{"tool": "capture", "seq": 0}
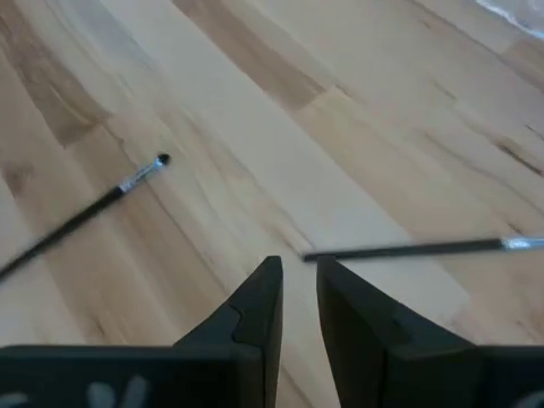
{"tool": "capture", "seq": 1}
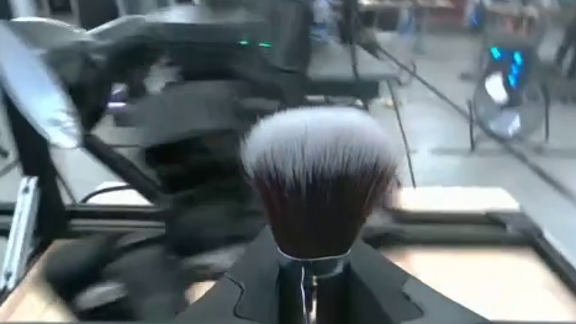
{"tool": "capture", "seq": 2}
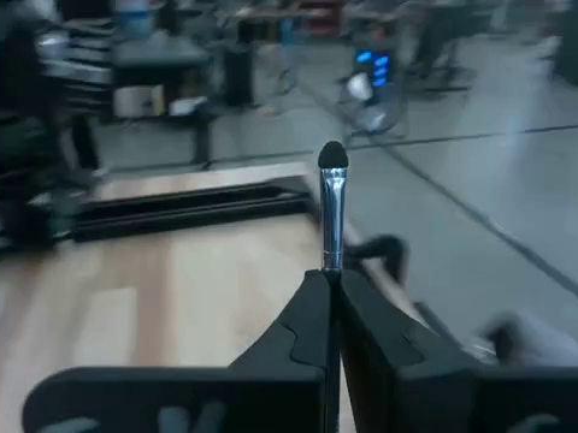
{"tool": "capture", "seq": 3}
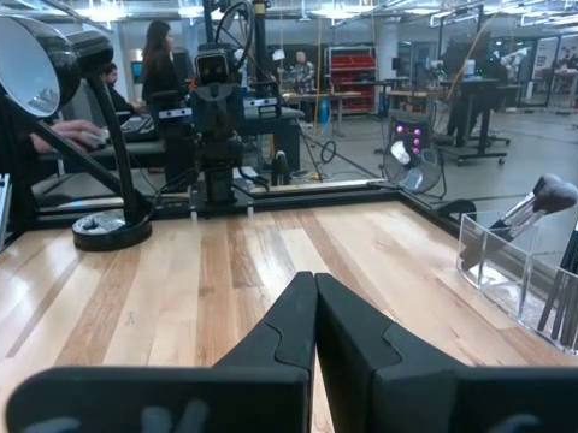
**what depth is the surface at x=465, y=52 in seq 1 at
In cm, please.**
459.8 centimetres.

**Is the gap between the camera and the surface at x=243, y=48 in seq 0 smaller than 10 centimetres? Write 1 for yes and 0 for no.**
0

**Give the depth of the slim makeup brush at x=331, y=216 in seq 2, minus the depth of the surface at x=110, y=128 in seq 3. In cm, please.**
-51.6 centimetres.

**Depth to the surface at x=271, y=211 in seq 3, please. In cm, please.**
77.3 centimetres.

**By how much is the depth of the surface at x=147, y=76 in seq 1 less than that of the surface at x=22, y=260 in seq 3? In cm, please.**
13.8 centimetres.

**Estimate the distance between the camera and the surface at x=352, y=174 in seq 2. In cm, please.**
267.7 centimetres.

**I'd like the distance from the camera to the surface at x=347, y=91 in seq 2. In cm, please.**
324.3 centimetres.

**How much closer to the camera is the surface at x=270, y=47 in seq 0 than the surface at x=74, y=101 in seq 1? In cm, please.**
8.1 centimetres.

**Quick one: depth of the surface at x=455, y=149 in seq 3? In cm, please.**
461.1 centimetres.

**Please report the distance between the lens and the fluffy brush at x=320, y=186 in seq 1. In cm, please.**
7.4 centimetres.

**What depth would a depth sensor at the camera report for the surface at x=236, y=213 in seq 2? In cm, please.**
53.7 centimetres.

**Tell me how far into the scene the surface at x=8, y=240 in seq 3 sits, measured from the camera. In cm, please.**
65.3 centimetres.

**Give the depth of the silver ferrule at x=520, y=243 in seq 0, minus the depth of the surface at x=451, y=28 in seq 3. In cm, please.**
-409.3 centimetres.

